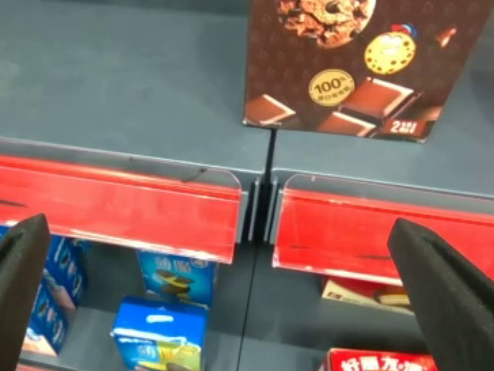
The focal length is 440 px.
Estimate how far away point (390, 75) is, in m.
0.190
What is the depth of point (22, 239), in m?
0.106
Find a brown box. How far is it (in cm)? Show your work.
Location: (357, 60)
Edge pixels: (247, 70), (460, 70)
Apparent span = 460 - 247 = 213 px
True span ≈ 8.9 cm
Distance = focal length * true span / apparent span = 440 * 8.9 / 213 = 18.4 cm
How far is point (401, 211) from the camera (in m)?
0.198
